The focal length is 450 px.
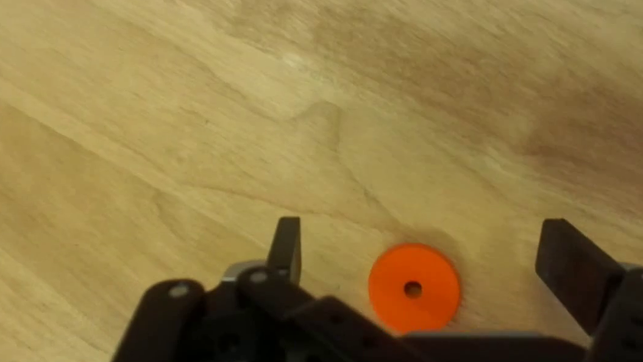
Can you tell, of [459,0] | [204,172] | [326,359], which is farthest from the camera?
[204,172]

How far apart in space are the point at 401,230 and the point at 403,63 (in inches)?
2.77

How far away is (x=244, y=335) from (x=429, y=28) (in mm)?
140

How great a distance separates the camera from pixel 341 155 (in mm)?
192

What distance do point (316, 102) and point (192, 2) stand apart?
0.246ft

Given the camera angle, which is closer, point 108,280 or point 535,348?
point 535,348

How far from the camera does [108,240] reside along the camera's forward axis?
214 mm

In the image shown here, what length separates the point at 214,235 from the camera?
0.203 meters

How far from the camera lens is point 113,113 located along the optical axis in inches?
8.42

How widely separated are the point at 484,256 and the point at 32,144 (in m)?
0.217

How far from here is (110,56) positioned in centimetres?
21.5

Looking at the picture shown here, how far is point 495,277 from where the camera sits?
0.180m

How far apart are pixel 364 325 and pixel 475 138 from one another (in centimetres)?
11.6

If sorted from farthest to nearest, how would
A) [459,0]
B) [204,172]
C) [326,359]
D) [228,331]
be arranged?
[204,172], [459,0], [228,331], [326,359]

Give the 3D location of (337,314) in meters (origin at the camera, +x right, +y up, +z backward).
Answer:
(0.003, -0.028, -0.092)

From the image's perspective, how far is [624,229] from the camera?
171mm

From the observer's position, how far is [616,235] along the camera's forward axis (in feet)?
0.561

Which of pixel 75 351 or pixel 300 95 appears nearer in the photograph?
pixel 300 95

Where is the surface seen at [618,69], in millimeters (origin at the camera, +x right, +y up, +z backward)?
(115, 43, -171)

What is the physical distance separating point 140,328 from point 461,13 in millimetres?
164

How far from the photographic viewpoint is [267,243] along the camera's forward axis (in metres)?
0.199

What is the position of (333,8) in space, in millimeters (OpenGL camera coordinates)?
(5, 75, -194)

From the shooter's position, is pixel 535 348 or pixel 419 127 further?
pixel 419 127
